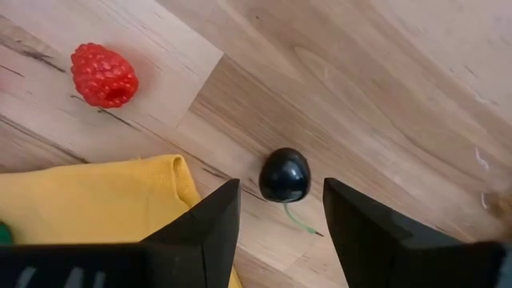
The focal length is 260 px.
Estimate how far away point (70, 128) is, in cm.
13.0
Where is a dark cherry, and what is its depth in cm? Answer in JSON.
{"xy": [285, 174], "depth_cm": 12.2}
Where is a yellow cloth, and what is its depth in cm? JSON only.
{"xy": [95, 199], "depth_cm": 12.7}
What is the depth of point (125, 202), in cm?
12.8
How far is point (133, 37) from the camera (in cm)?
11.1
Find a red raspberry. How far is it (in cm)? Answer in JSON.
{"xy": [105, 75], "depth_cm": 9.8}
